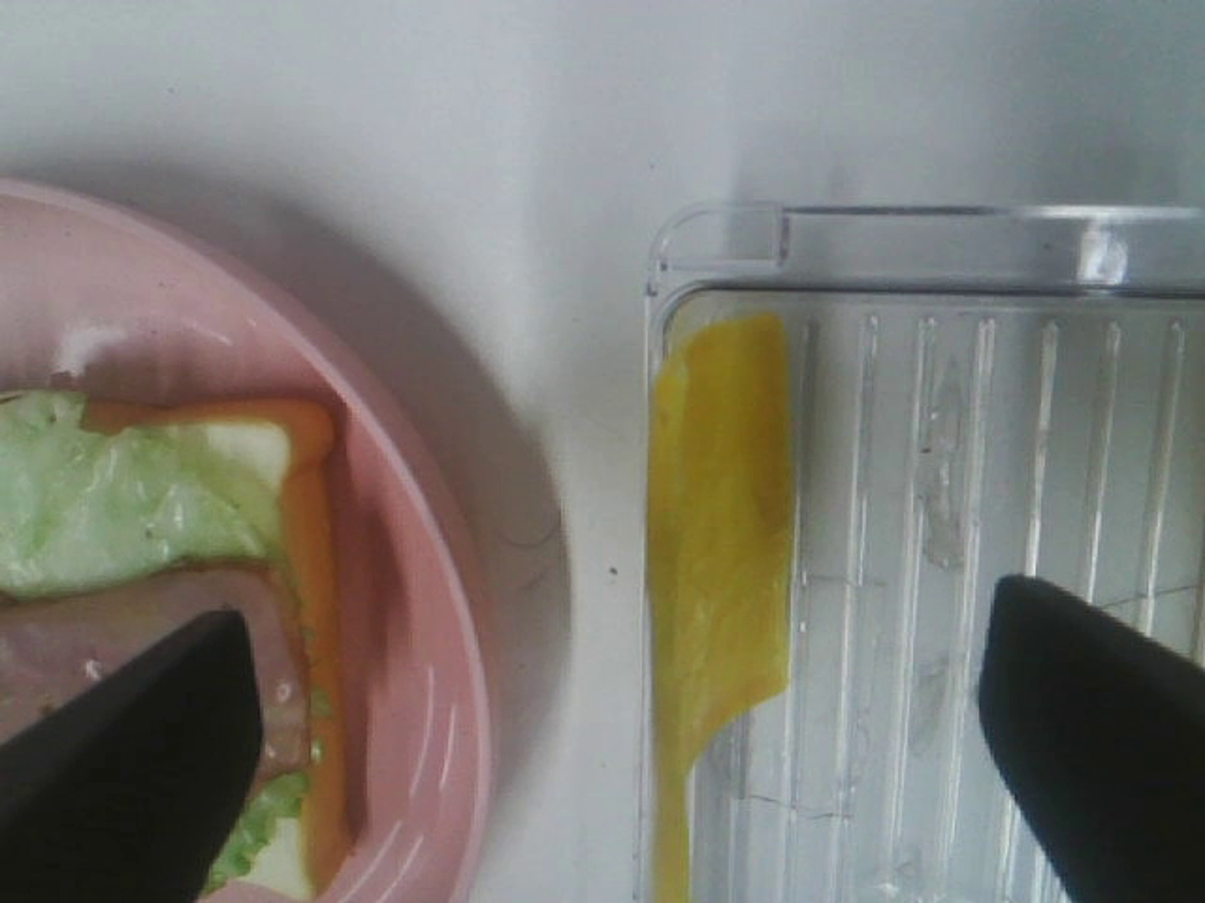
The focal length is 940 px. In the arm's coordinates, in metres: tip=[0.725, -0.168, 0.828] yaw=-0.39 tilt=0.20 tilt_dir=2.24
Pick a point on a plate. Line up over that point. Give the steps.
Plate: at (119, 309)
Spot straight below the gripper: (624, 592)
Gap right in the picture ≈ -0.119 m
Gap up in the picture ≈ 0.028 m
Picture right, in the arm's axes = (cos(yaw), sin(yaw)) = (cos(-0.39), sin(-0.39)) = (0.925, -0.380)
Picture up, in the arm's axes = (-sin(yaw), cos(yaw)) = (0.380, 0.925)
Move = gap right * picture right + gap up * picture up = -0.119 * (0.925, -0.380) + 0.028 * (0.380, 0.925) = (-0.099, 0.071) m
Target = tip + move = (0.725, -0.168) + (-0.099, 0.071) = (0.626, -0.097) m
Length of the move = sqrt((-0.099)^2 + 0.071^2) = 0.122 m
Lined up already (within 0.02 m)? 0.122 >= 0.02, so no
